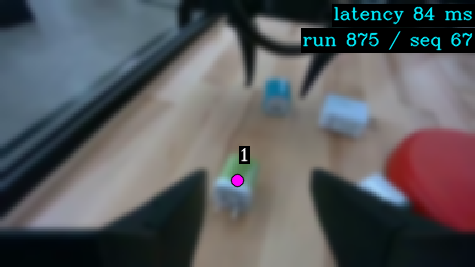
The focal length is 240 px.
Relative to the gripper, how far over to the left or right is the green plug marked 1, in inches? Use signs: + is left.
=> 0.5
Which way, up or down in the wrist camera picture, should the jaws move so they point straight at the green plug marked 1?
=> down
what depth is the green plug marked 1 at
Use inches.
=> 6.8
